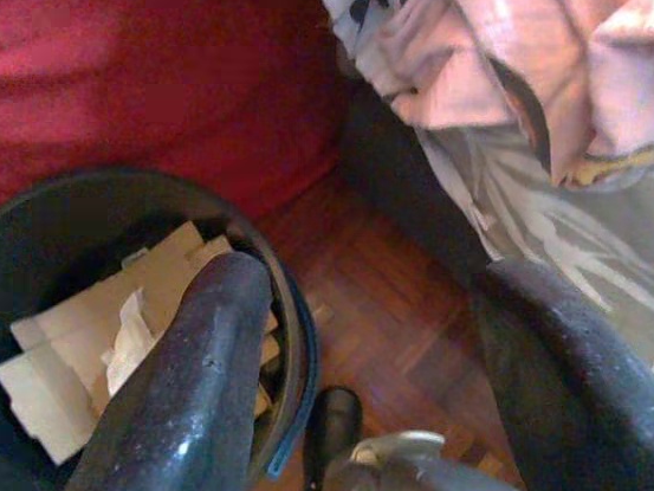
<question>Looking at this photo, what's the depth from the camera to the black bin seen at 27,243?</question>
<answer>17.0 inches</answer>
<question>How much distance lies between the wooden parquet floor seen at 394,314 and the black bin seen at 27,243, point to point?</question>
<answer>17.6 inches</answer>
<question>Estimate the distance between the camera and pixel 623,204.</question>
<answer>12.3 inches</answer>
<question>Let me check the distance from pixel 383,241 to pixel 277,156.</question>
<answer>8.3 inches</answer>
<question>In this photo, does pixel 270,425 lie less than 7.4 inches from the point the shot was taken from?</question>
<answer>No</answer>
